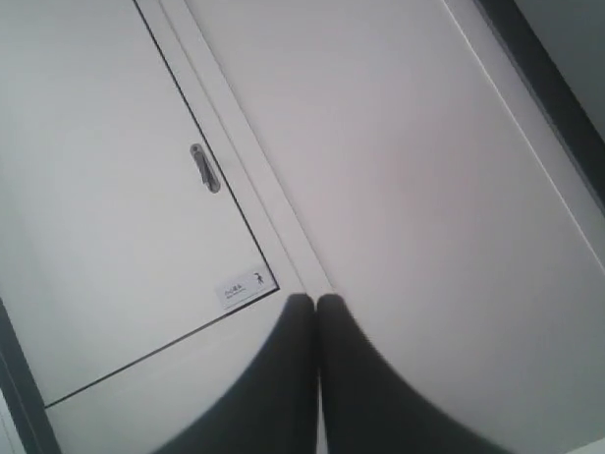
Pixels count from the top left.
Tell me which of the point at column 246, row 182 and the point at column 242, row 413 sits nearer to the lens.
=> the point at column 242, row 413
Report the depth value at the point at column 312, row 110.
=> 0.901 meters
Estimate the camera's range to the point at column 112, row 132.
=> 0.926 meters
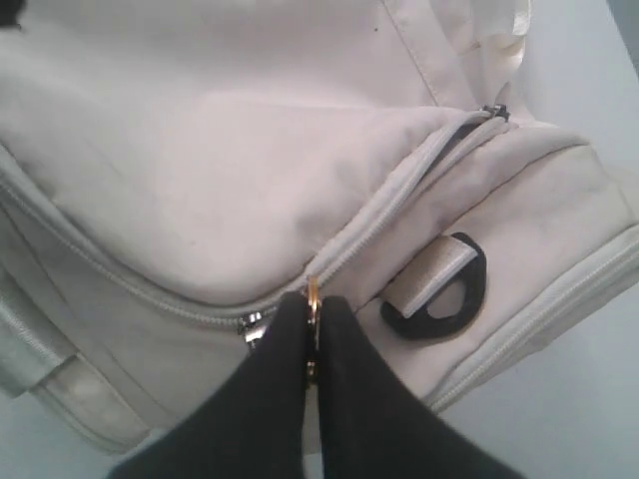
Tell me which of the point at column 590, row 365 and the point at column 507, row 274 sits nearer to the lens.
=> the point at column 507, row 274
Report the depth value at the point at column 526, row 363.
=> 0.436 meters
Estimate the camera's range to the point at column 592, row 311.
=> 0.205 meters
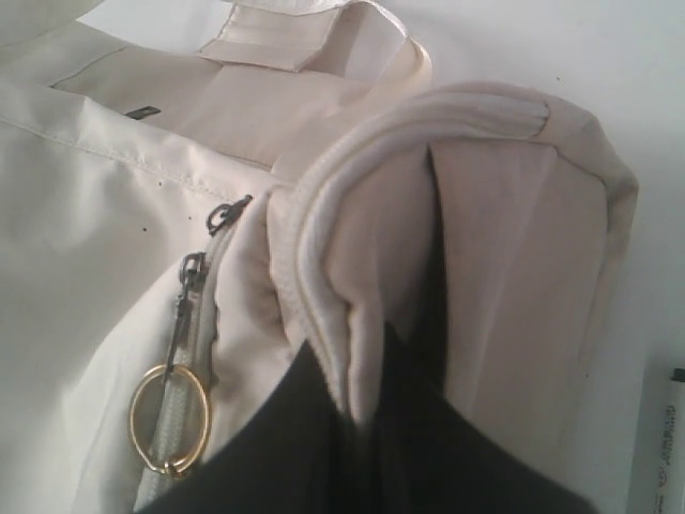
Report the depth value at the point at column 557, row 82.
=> 0.296 meters
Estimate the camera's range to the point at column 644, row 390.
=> 0.232 meters
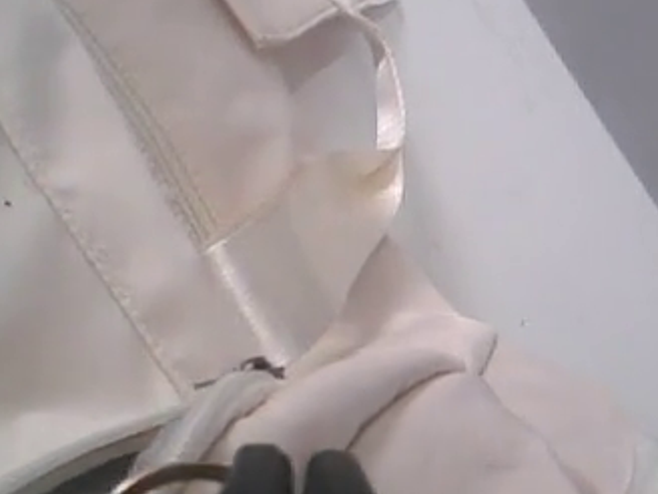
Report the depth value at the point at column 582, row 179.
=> 0.496 meters
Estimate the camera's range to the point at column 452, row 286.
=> 0.440 meters
